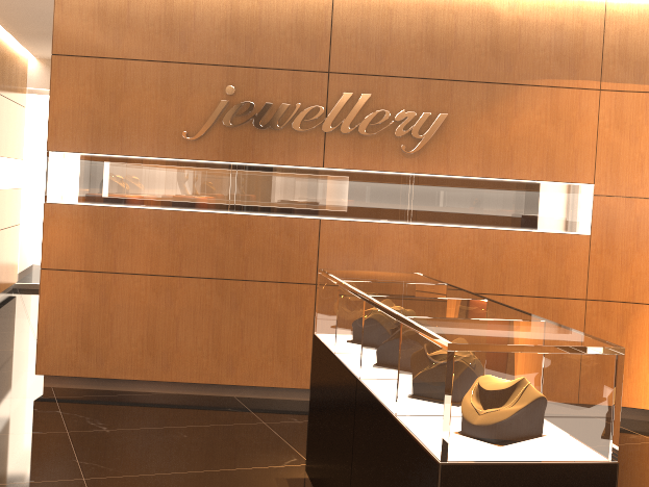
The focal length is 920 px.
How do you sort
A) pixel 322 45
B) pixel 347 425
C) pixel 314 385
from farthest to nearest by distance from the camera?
pixel 322 45
pixel 314 385
pixel 347 425

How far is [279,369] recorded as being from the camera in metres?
7.32

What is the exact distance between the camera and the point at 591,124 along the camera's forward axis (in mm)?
7170

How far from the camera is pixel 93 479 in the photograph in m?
5.23

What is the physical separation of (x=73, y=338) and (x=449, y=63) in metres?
3.64

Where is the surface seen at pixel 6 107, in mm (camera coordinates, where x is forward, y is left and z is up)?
(11811, 3994, 1716)

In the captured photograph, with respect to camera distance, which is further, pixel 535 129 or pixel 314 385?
pixel 535 129

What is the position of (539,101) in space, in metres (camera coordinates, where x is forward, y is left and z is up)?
(7.17, -1.69, 1.12)

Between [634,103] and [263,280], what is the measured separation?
128 inches

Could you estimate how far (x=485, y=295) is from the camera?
726 cm

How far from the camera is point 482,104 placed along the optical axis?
23.6 ft

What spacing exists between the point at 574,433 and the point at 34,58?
11937mm

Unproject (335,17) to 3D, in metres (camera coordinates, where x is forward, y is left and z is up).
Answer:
(7.16, -0.09, 1.77)

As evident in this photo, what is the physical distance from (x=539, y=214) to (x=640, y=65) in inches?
55.8

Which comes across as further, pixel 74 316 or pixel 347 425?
pixel 74 316

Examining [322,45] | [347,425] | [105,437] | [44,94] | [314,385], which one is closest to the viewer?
[347,425]

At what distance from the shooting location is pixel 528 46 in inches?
281

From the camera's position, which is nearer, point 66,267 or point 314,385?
point 314,385

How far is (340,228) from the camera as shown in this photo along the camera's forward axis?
7.25 meters

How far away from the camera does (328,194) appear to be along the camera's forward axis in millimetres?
7244

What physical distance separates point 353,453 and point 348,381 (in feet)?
1.12

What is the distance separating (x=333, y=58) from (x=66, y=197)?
2344mm

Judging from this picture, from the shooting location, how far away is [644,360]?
7.19m
